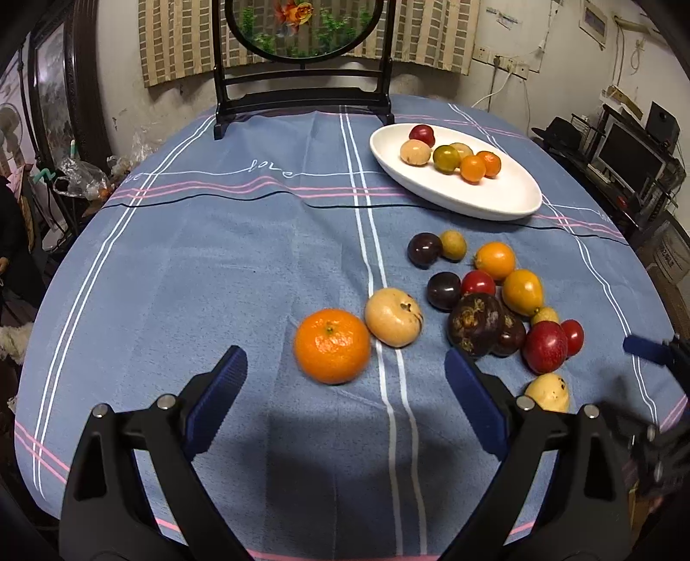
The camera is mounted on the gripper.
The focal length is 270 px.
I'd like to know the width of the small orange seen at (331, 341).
4.4 centimetres
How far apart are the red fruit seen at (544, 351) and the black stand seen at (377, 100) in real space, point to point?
54.4 centimetres
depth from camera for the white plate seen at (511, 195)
31.4 centimetres
